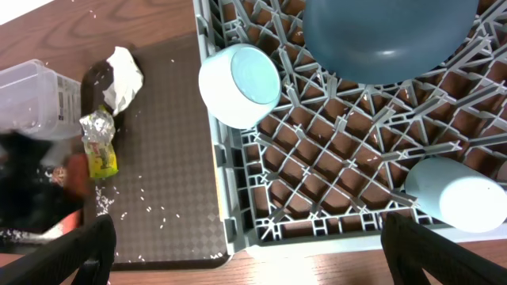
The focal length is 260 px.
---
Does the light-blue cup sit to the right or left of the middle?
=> right
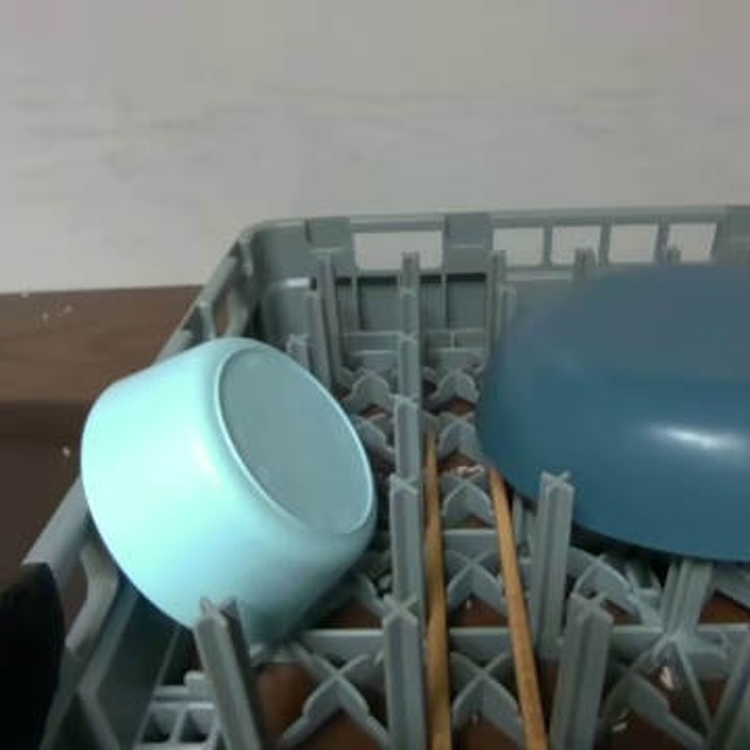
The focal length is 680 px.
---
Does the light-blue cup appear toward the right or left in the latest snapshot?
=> left
